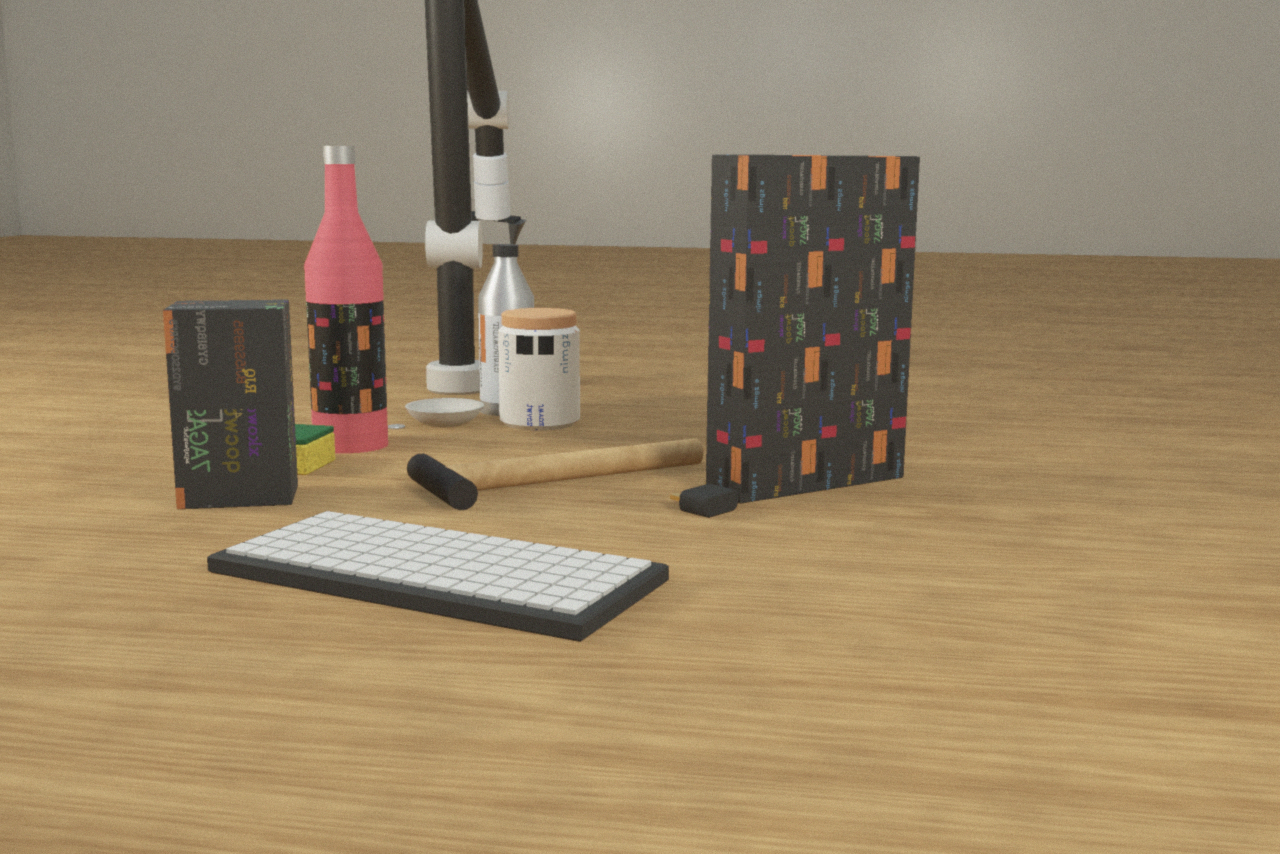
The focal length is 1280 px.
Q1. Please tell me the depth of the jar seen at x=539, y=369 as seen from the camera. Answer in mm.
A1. 1374 mm

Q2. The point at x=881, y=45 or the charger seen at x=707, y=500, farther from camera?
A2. the point at x=881, y=45

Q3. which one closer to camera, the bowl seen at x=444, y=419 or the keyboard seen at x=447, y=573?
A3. the keyboard

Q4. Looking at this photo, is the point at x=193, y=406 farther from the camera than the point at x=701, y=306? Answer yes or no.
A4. no

